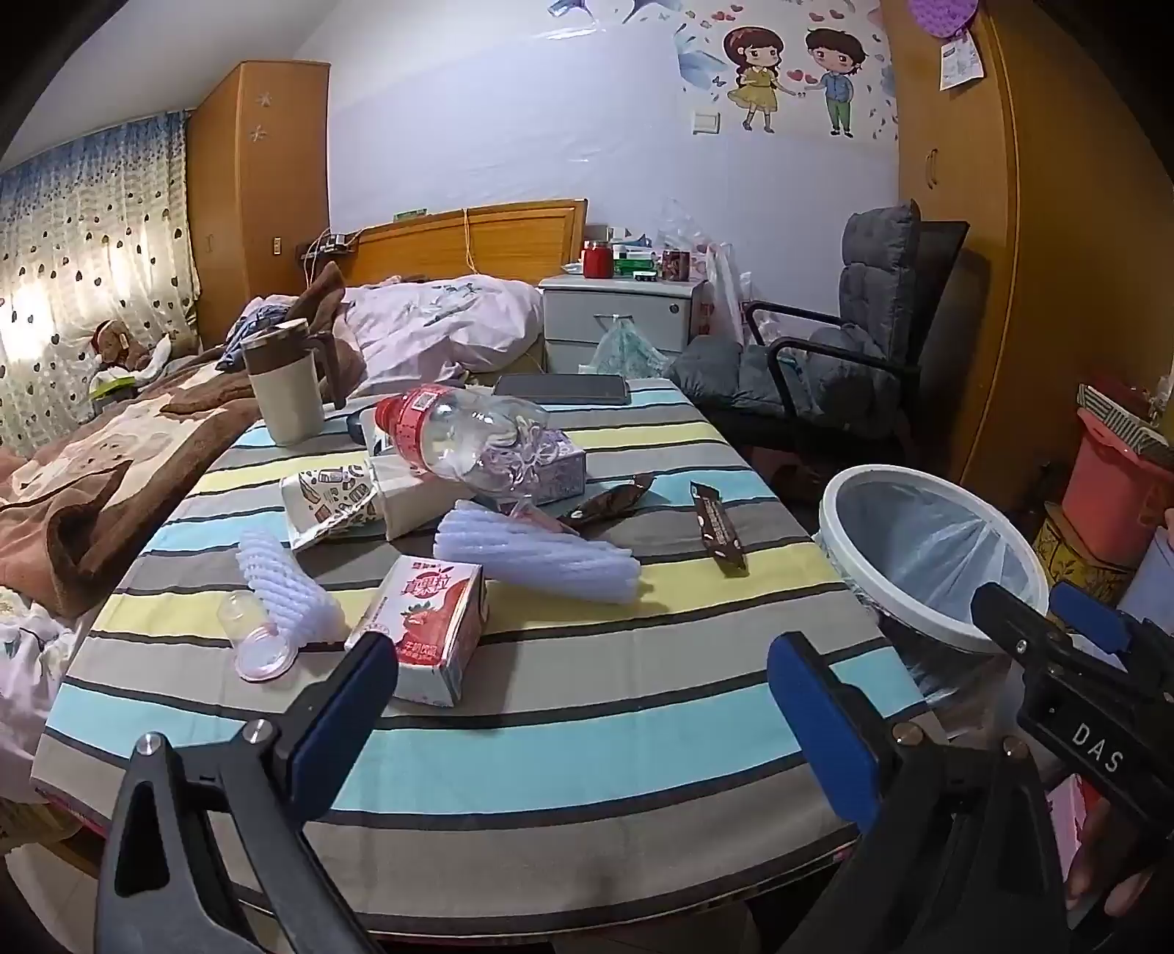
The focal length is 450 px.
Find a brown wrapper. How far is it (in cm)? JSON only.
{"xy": [719, 534], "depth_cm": 29.5}
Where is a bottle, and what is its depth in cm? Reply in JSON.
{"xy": [486, 442], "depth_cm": 25.4}
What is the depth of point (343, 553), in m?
0.29
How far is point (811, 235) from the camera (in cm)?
109.6
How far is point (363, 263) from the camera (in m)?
1.64
